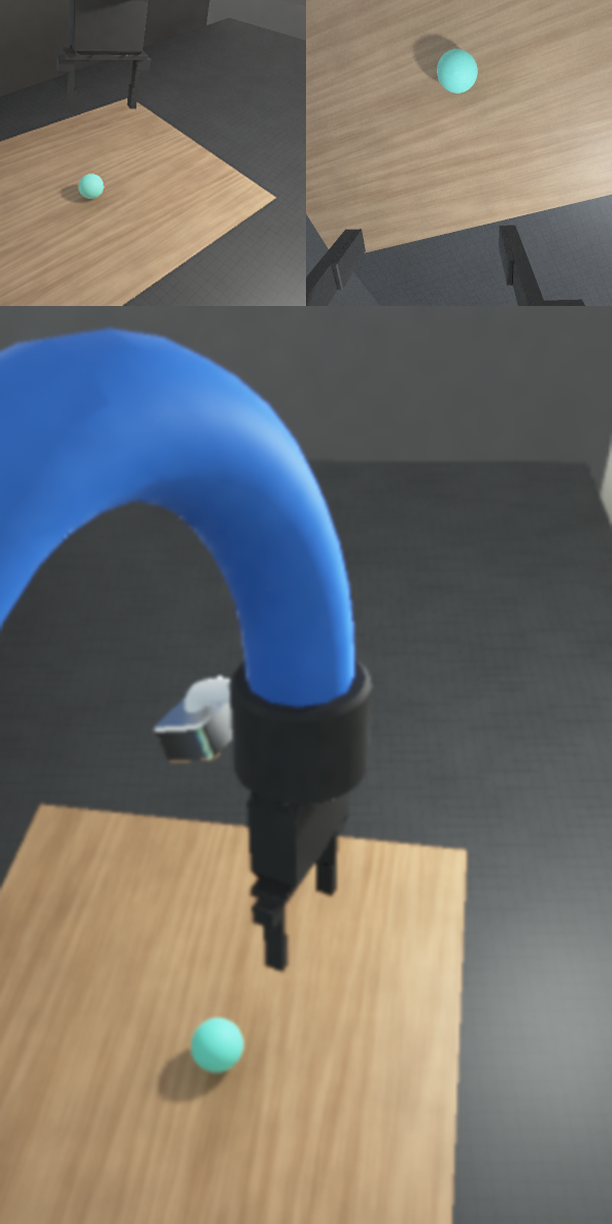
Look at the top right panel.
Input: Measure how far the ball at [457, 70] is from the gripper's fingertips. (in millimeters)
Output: 177 millimeters
